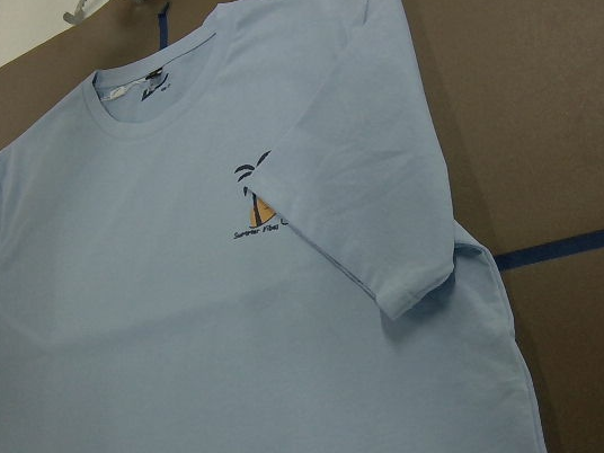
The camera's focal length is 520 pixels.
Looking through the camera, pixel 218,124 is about 45.9 centimeters away.
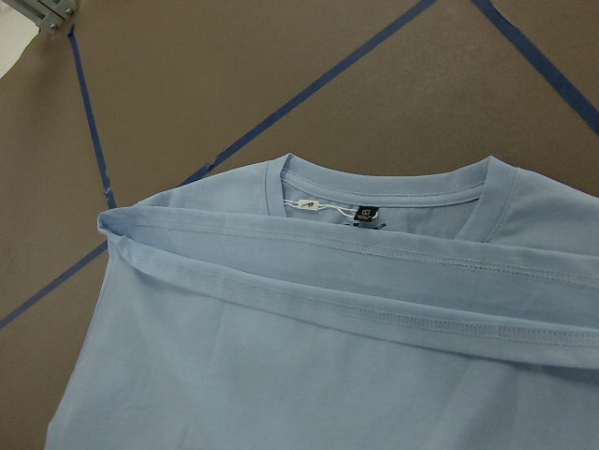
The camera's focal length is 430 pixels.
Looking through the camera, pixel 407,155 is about 32.5 centimeters away.
